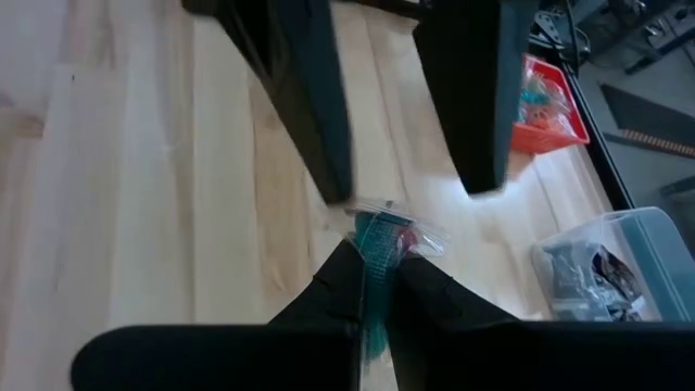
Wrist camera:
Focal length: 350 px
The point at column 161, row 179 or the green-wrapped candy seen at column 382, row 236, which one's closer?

the green-wrapped candy seen at column 382, row 236

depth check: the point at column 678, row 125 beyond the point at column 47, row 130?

yes

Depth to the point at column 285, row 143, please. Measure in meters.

0.298m

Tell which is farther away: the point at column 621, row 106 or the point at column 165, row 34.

the point at column 621, row 106

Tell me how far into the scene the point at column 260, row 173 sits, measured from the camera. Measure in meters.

0.278m

